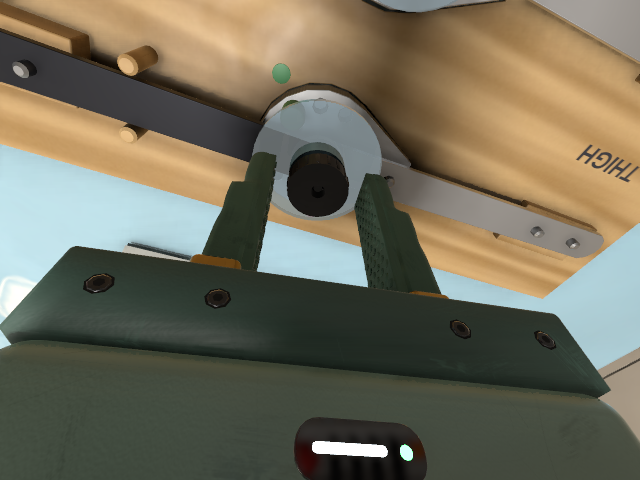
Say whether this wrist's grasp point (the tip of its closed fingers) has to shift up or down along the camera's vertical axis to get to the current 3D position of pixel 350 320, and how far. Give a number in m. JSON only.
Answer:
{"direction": "down", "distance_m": 0.044}

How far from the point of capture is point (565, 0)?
0.127 metres

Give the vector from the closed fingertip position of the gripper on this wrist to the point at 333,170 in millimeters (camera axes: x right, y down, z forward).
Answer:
(7, -2, -14)

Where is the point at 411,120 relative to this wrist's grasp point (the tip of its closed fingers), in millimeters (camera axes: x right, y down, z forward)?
(50, -36, 18)

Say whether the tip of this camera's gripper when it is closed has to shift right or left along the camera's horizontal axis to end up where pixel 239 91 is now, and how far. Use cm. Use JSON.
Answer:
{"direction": "left", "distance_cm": 3.9}

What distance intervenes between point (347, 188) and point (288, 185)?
0.087 ft

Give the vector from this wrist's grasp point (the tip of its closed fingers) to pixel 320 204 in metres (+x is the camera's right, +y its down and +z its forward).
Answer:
(0.001, 0.011, -0.003)

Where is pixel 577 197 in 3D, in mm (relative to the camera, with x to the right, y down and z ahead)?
(165, -27, 201)

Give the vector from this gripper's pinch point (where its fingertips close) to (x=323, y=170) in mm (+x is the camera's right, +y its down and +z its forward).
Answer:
(3, -2, -14)

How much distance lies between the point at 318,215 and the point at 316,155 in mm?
28

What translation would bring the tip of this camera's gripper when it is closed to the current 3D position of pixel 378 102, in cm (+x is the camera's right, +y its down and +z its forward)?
(3.1, -4.3, 1.1)

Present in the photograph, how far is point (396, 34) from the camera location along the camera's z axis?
143mm

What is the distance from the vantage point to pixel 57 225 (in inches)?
9.01

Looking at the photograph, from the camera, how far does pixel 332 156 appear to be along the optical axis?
14.7 cm

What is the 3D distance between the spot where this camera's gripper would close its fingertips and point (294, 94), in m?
0.044

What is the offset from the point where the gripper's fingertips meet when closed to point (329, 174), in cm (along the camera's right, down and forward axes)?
(0.5, -0.1, -1.3)

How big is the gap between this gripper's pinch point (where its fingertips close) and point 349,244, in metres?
0.103

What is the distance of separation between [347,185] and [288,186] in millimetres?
26

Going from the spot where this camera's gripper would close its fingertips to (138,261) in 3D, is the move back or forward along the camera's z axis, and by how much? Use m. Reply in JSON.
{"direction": "back", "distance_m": 0.088}

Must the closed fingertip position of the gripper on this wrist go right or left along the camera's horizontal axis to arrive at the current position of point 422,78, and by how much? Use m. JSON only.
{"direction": "right", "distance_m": 0.052}
